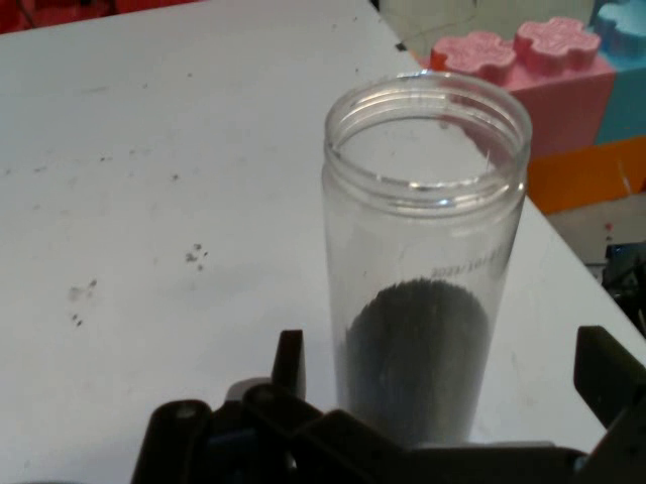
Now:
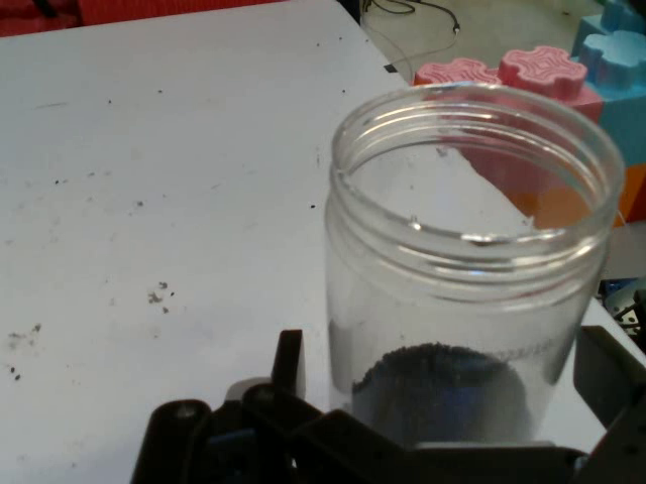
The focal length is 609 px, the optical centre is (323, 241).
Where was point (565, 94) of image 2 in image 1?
[578, 65]
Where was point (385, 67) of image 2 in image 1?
[396, 45]
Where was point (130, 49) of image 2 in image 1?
[160, 36]
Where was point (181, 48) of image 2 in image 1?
[206, 33]
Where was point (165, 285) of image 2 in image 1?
[199, 247]
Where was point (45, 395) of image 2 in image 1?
[104, 337]
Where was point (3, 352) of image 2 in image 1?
[66, 303]
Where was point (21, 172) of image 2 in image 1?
[70, 151]
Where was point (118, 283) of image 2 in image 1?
[159, 246]
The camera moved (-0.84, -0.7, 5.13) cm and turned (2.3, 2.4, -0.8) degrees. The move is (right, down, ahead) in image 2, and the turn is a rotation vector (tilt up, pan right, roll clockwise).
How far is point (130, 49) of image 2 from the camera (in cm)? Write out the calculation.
Same point in image 1: (160, 36)
Lens distortion: small
With the camera's turn undone = (160, 36) rotated by (-2.3, -2.4, 0.8) degrees = (137, 58)
Disparity in y = 58 - 49 = 9 px, too small to triangulate
Depth by eye ≈ 60.6 cm
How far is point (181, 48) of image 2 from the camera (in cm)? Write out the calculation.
Same point in image 1: (206, 33)
Lens distortion: small
With the camera's turn undone = (206, 33) rotated by (-2.3, -2.4, 0.8) degrees = (184, 56)
Disparity in y = 56 - 48 = 8 px, too small to triangulate
Depth by eye ≈ 60.4 cm
